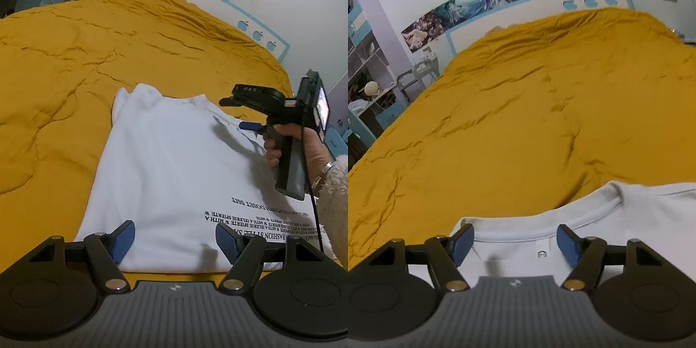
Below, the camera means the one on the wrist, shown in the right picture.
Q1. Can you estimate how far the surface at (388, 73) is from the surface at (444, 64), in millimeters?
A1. around 650 millimeters

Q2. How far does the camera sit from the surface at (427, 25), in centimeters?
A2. around 143.9 centimeters

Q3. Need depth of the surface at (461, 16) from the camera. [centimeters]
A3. around 137.2 centimeters

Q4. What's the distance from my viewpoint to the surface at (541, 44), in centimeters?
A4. around 105.0 centimeters

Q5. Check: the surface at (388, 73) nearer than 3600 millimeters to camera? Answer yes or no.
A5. yes

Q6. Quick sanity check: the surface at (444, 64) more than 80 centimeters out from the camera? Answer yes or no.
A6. yes

